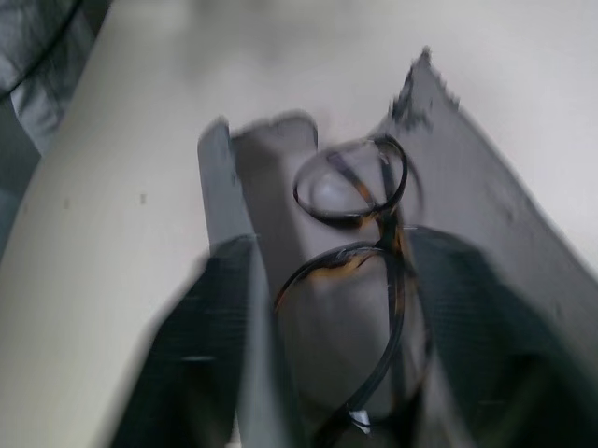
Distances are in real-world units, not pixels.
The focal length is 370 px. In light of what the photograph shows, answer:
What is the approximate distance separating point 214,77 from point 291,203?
120 mm

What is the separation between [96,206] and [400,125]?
0.156 meters

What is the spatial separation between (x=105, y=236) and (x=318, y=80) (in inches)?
5.96

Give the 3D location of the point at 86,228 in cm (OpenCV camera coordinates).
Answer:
(-10.0, 0.3, 17.5)

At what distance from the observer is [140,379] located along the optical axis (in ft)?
0.199

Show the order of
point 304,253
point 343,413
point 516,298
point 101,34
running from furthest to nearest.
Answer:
point 101,34 → point 304,253 → point 343,413 → point 516,298

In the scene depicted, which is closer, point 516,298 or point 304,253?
point 516,298

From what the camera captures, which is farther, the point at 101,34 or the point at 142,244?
the point at 101,34

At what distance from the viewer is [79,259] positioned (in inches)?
6.49

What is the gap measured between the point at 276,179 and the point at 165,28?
18.6 cm

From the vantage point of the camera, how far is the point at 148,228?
172mm

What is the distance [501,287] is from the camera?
0.235 ft

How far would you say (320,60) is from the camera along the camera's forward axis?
24.3cm

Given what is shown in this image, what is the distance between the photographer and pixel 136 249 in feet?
0.543

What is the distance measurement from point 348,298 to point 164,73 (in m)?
0.196

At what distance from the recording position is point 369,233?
159 mm

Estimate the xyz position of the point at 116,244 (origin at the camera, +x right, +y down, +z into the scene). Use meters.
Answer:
(-0.082, 0.010, 0.168)

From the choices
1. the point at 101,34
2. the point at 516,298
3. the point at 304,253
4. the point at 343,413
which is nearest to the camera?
the point at 516,298

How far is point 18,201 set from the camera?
0.607ft

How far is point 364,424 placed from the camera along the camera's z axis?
0.120 metres

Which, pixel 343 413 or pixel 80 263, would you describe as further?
pixel 80 263

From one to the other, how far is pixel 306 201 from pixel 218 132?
49 millimetres

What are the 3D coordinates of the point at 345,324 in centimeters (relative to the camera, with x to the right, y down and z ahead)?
(1.8, 3.8, 13.9)
